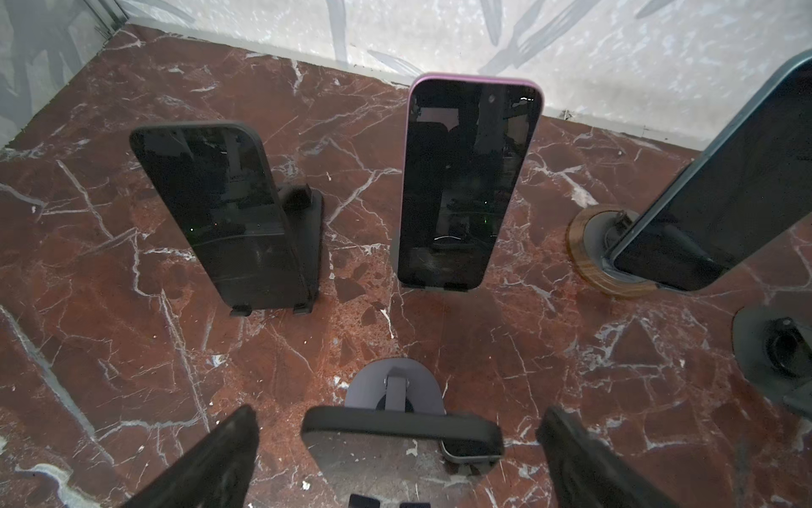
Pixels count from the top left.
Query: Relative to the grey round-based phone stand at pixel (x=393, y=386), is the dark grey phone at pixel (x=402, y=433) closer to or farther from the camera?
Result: closer
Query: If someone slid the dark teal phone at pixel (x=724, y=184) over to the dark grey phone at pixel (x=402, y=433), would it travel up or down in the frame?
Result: down
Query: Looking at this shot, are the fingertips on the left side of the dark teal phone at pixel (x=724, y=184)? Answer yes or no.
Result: yes
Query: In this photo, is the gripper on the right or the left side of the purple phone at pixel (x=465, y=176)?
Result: left
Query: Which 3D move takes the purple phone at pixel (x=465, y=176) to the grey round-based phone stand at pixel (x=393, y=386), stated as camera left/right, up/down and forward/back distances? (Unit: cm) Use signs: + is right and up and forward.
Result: (-4.5, -14.5, 5.8)
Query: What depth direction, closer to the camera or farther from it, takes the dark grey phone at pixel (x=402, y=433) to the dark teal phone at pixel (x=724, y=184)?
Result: farther
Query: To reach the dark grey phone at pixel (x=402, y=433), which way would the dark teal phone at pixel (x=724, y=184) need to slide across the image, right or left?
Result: left
